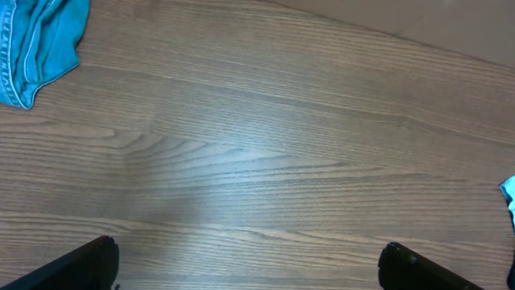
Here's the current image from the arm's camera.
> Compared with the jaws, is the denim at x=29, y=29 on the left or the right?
The answer is left.
